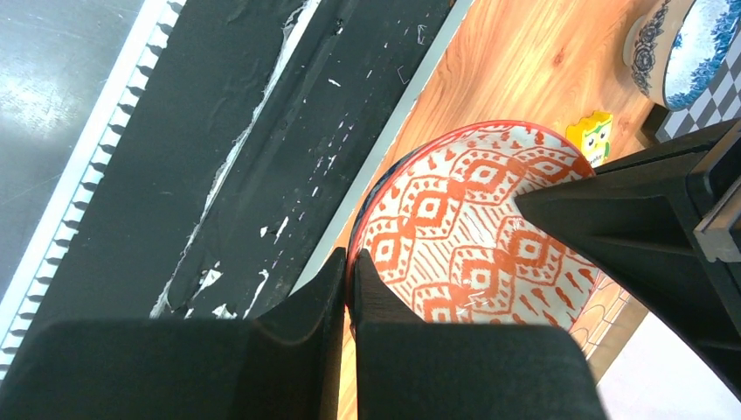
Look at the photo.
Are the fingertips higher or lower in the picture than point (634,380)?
In the picture, the fingertips appear higher than point (634,380).
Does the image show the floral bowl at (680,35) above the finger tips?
Yes.
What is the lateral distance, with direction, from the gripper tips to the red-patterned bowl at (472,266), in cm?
Maybe 6.0 centimetres to the right.
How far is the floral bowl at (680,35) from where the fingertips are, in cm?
About 37.1 centimetres straight-line.
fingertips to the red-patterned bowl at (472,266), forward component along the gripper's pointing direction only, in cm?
The red-patterned bowl at (472,266): 2.1 centimetres.
